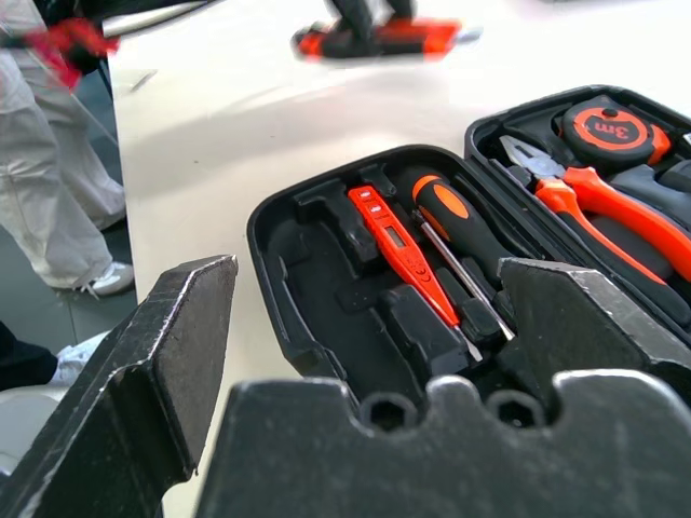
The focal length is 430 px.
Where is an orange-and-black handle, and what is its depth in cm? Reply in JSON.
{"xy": [449, 213], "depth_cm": 22.9}
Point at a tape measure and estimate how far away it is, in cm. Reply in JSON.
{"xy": [608, 137], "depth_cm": 25.4}
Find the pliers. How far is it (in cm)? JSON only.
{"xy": [569, 191], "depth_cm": 22.5}
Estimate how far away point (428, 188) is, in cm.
24.1
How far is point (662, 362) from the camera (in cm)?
5.7
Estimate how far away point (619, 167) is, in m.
0.245
